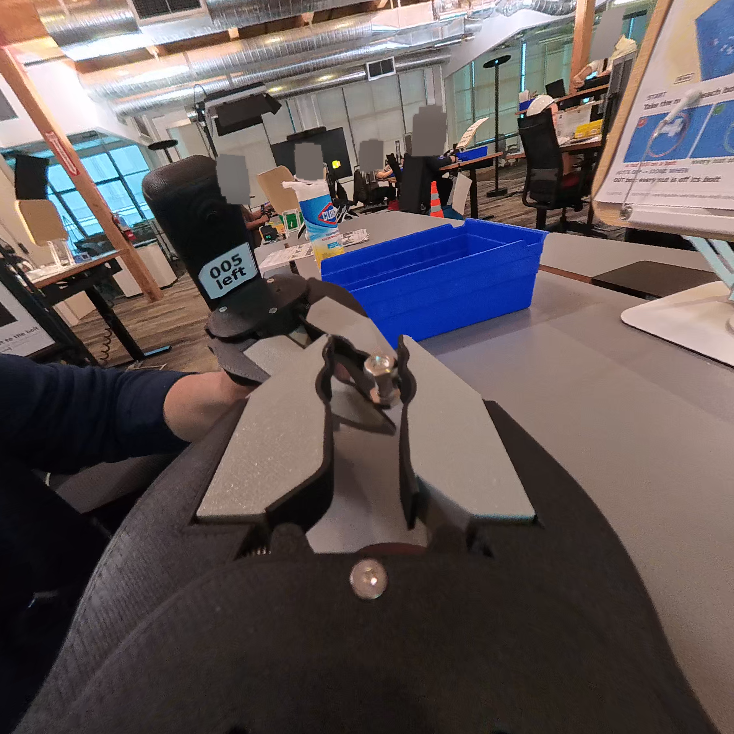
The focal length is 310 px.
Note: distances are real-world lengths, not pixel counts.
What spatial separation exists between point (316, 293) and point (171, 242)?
0.287 feet

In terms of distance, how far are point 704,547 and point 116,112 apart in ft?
25.02

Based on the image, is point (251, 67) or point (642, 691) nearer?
point (642, 691)

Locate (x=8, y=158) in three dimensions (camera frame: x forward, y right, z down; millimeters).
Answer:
(4093, -4769, -2767)

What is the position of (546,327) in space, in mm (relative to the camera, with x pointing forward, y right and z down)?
(396, 230, -51)

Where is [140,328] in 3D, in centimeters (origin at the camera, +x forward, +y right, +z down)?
(367.6, -270.4, -45.9)

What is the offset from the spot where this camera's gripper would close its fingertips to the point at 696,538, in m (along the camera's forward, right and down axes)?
(0.026, 0.191, 0.114)

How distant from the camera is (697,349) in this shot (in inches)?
11.75

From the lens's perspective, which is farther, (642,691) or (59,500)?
(59,500)

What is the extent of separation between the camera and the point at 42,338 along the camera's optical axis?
0.67 m

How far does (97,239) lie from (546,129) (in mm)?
6172

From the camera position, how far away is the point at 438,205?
3362 mm

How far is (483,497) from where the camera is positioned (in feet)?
0.22

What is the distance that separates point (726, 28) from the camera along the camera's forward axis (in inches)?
9.29

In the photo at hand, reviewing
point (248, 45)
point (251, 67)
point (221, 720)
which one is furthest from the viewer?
point (251, 67)

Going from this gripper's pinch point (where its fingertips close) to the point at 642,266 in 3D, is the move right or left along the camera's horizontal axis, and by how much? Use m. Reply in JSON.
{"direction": "right", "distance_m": 0.425}

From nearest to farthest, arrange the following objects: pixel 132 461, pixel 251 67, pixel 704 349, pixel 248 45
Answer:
pixel 704 349 < pixel 132 461 < pixel 248 45 < pixel 251 67

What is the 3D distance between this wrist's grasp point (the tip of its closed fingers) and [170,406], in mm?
297

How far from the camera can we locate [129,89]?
15.049 ft

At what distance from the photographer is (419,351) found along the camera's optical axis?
118 millimetres

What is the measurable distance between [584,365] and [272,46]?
6651 mm

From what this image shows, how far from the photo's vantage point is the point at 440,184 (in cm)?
409.0

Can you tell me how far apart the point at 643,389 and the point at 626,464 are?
0.10 m

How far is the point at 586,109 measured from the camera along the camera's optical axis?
2.57 metres

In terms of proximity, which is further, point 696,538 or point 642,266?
point 642,266

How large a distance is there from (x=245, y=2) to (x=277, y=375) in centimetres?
495.6

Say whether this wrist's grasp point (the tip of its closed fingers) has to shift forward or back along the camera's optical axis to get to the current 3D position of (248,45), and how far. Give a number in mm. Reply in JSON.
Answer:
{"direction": "forward", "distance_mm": 4390}
